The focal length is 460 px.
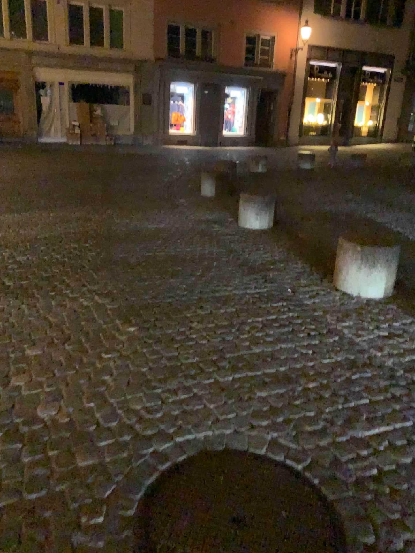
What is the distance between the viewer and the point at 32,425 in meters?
2.06

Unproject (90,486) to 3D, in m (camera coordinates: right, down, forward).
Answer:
(-0.44, 0.82, 1.74)

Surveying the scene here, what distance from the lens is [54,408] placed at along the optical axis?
7.13 feet

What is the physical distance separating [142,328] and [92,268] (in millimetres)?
1263

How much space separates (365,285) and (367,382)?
4.44 feet

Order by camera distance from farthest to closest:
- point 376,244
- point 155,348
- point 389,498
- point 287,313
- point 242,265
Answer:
1. point 242,265
2. point 376,244
3. point 287,313
4. point 155,348
5. point 389,498

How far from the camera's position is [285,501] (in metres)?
1.73

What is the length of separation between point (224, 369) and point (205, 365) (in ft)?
0.38

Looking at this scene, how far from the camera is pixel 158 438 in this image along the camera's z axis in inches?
79.1

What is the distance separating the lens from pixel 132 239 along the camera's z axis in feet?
16.1

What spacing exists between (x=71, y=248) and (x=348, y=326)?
2.74 meters

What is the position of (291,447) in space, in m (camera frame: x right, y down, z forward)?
(0.37, 0.78, 2.01)

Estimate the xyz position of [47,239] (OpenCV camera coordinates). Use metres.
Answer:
(-1.65, -0.32, 4.74)

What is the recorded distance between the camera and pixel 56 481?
5.73 ft

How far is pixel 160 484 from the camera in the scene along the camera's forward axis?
1.77m

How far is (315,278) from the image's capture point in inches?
163

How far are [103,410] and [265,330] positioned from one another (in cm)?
130

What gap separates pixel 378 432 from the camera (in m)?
2.14

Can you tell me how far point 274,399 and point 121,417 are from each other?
78 cm

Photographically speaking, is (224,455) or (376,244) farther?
(376,244)

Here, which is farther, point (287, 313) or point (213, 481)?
point (287, 313)

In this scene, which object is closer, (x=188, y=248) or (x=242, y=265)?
(x=242, y=265)

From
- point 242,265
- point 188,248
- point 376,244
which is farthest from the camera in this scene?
point 188,248
